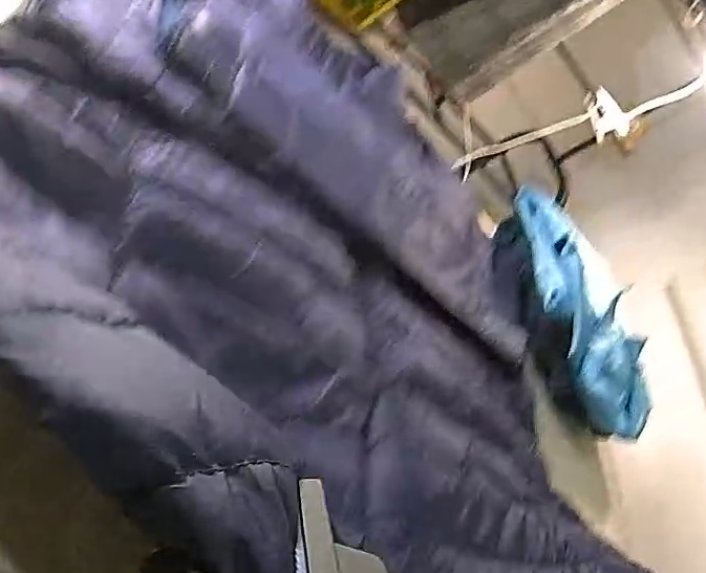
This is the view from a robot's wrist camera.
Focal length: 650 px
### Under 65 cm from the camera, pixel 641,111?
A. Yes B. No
B. No

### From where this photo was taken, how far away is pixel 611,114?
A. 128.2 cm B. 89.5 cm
A. 128.2 cm

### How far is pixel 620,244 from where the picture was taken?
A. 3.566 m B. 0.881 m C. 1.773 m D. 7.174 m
C. 1.773 m

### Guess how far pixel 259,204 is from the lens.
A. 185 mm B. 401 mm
B. 401 mm

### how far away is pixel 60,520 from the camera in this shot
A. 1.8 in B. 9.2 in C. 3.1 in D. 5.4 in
B. 9.2 in

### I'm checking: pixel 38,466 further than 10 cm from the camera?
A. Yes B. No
A. Yes

